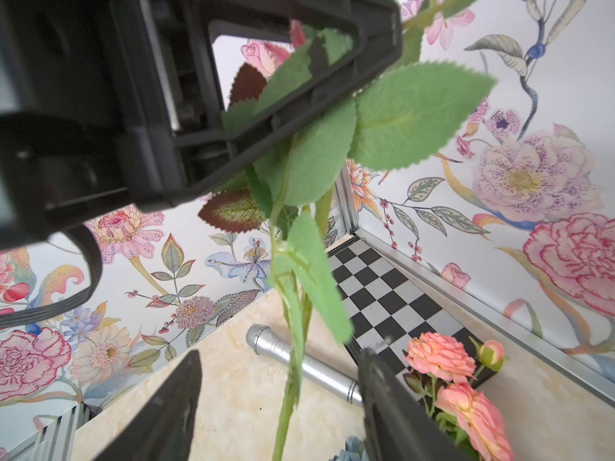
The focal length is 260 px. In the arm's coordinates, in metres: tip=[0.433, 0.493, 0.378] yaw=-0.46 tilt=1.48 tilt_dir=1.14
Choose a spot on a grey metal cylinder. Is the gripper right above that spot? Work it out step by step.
Grey metal cylinder: at (266, 344)
Where the gripper would land: below the image
Error right in the image ~ -0.129 m
Error up in the image ~ 0.234 m
Image right, in the arm's axes = (cos(yaw), sin(yaw)) = (cos(-0.46), sin(-0.46)) = (0.896, -0.444)
Image up, in the arm's axes = (-sin(yaw), cos(yaw)) = (0.444, 0.896)
Move = error right * image right + error up * image up = -0.129 * (0.896, -0.444) + 0.234 * (0.444, 0.896) = (-0.012, 0.267) m
New position = tip + move = (0.433, 0.493) + (-0.012, 0.267) = (0.421, 0.760) m
Length of the move = sqrt((-0.012)**2 + 0.267**2) = 0.267 m
Lined up (within 0.02 m)? 0.267 >= 0.02, so no
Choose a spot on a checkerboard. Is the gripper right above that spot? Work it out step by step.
Checkerboard: at (390, 309)
Where the gripper would land: below the image
Error right in the image ~ 0.096 m
Error up in the image ~ 0.253 m
Image right, in the arm's axes = (cos(yaw), sin(yaw)) = (cos(-0.46), sin(-0.46)) = (0.896, -0.444)
Image up, in the arm's axes = (-sin(yaw), cos(yaw)) = (0.444, 0.896)
Move = error right * image right + error up * image up = 0.096 * (0.896, -0.444) + 0.253 * (0.444, 0.896) = (0.198, 0.184) m
New position = tip + move = (0.433, 0.493) + (0.198, 0.184) = (0.631, 0.677) m
Length of the move = sqrt(0.198**2 + 0.184**2) = 0.270 m
Lined up (within 0.02 m)? 0.270 >= 0.02, so no
